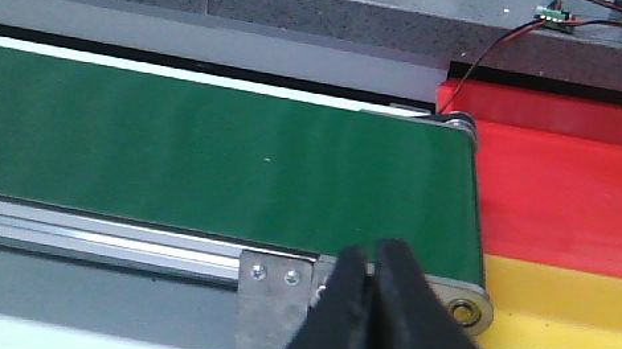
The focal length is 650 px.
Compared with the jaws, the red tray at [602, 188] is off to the right.
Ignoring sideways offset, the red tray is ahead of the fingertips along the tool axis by 36.8 cm.
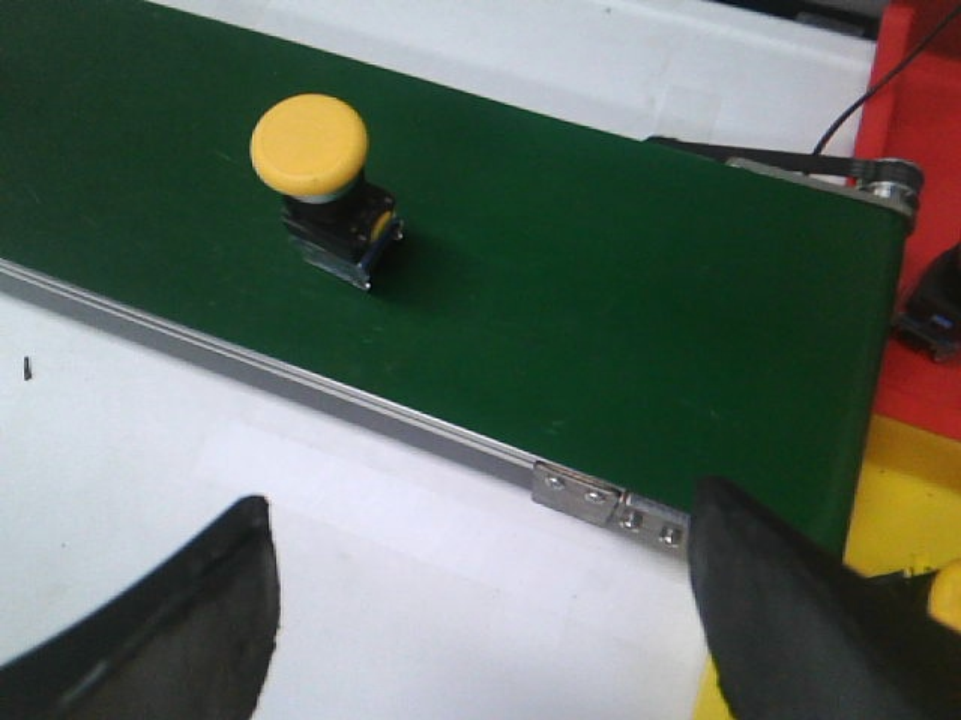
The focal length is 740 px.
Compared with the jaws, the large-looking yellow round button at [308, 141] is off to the left.
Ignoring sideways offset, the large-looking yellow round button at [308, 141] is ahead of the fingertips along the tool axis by 13.8 cm.
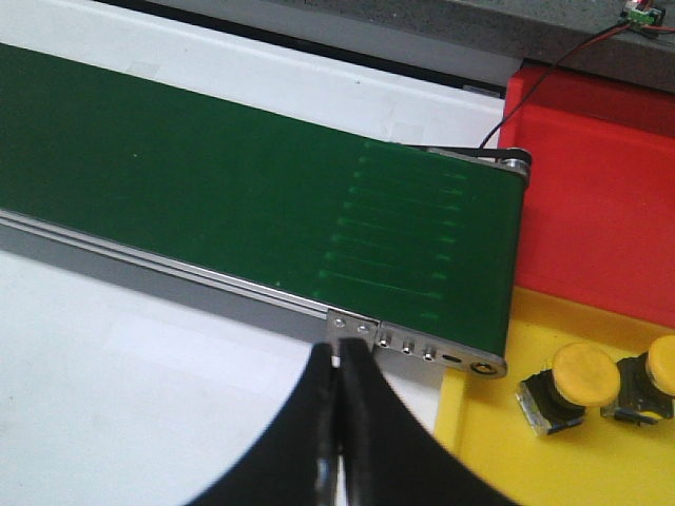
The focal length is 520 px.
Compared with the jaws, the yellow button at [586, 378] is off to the right.
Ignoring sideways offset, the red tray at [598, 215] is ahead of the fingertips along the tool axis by 34.1 cm.
